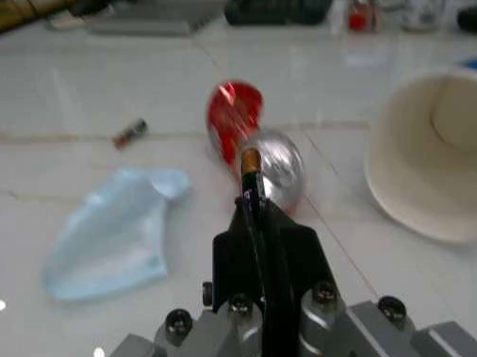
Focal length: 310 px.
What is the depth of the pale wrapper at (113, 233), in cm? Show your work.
Real size ≈ 8.3 cm
Endpoints: (68, 220), (164, 248)
Size in pixels = √((164 − 68)² + (248 − 220)²) = 100 px
Distance = focal length × real size / size in pixels = 310 × 8.3 / 100 = 25.7 cm
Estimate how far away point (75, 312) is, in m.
0.211
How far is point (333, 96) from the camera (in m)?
0.376
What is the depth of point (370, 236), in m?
0.223
